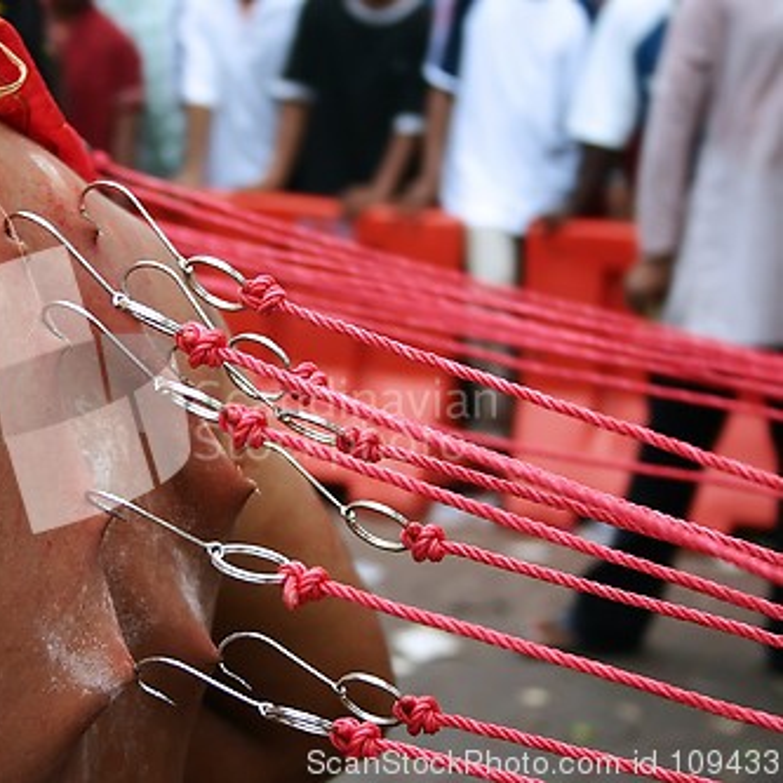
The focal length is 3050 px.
1. Checking: how far is the metal hook at column 208, row 546 from my camera right now, in feet?
Seen from the camera, the metal hook at column 208, row 546 lies at a depth of 4.7 ft.
2. How far back from the lens is the spot at pixel column 52, row 309, in feet?
The spot at pixel column 52, row 309 sits 4.6 ft from the camera.
3. Depth reading at the spot at pixel column 78, row 269, in feet?
The camera is separated from the spot at pixel column 78, row 269 by 4.7 ft.
4. How distant is the spot at pixel column 419, row 537 from the metal hook at column 208, row 546, in feet?
Measured in 3D, the distance from the metal hook at column 208, row 546 to the spot at pixel column 419, row 537 is 0.3 ft.
5. Not the pixel distance, the real one: how far is the spot at pixel column 78, row 269 from the spot at pixel column 184, row 452, in feet?
The Euclidean distance from the spot at pixel column 78, row 269 to the spot at pixel column 184, row 452 measures 0.3 ft.
